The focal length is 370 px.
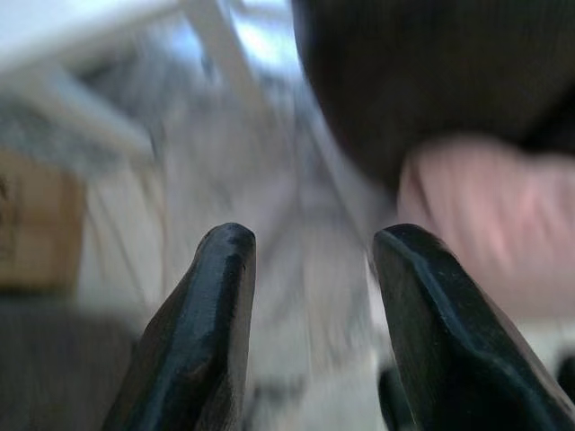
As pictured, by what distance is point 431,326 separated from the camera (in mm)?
64

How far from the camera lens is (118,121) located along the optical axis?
74.0 cm

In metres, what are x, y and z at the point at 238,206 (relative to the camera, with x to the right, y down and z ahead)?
(-0.109, -0.010, 0.759)

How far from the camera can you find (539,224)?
34.3 cm

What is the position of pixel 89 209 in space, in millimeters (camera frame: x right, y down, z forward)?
(-468, -4, 835)

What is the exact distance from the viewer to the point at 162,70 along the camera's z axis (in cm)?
86.4

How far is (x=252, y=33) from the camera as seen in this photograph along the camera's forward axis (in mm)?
699

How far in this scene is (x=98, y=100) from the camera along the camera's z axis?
2.415 ft

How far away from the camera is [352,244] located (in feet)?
2.207

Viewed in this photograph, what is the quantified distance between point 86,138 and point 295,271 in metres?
0.569

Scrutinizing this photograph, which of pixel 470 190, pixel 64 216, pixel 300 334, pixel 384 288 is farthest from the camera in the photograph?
pixel 64 216

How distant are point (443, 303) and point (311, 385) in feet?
2.102

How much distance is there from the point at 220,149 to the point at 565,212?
2.099ft

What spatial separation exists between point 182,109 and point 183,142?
0.080 m

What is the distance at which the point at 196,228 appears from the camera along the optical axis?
769 mm

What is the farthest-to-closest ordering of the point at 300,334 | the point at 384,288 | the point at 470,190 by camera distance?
1. the point at 300,334
2. the point at 470,190
3. the point at 384,288

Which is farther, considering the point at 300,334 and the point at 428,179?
the point at 300,334

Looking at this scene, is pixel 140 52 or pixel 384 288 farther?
pixel 140 52

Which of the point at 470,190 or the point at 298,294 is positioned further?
the point at 298,294

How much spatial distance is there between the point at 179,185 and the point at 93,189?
217 mm

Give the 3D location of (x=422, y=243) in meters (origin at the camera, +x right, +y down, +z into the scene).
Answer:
(0.030, 0.007, 0.081)

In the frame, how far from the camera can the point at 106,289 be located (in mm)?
679

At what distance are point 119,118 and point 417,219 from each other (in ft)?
2.072
